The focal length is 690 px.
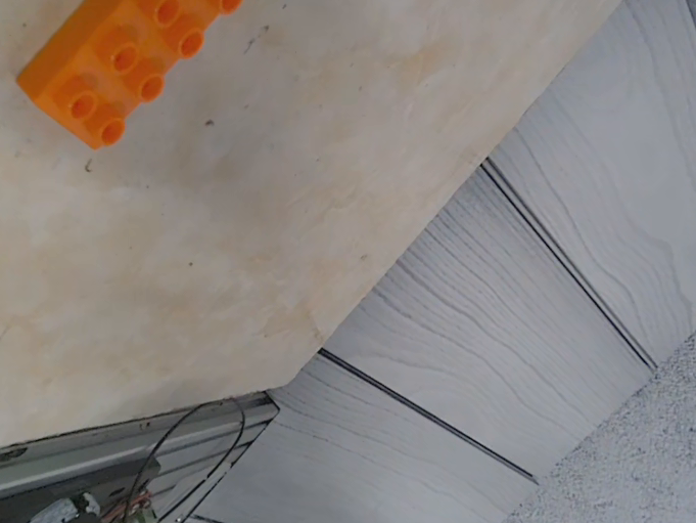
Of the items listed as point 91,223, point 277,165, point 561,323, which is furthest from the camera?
point 561,323

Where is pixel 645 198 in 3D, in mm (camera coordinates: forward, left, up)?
(637, -249, 51)

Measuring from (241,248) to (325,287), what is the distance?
0.609ft

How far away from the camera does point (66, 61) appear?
16.3cm

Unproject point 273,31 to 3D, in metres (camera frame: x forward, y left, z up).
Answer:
(0.243, 0.028, 0.076)

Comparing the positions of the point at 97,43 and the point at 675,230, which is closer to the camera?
the point at 97,43

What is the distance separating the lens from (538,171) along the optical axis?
63.9cm

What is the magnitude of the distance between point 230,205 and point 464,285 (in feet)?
1.263

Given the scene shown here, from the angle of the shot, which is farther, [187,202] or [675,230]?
[675,230]

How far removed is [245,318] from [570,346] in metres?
0.344

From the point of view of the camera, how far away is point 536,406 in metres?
0.673

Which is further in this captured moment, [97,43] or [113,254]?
[113,254]

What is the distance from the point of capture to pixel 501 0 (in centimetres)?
39.5

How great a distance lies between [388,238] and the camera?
58.8 cm

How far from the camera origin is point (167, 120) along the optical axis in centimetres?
23.0

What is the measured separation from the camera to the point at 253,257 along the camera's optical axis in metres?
0.383

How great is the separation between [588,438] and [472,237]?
20.2 centimetres

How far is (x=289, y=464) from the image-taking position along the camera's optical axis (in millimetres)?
701

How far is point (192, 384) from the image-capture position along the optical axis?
0.461m

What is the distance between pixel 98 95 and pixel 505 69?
0.367 meters

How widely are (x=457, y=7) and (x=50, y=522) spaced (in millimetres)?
330

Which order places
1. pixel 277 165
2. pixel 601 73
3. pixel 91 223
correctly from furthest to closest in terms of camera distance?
pixel 601 73 > pixel 277 165 > pixel 91 223

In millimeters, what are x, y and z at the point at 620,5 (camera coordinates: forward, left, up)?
(608, -219, 198)
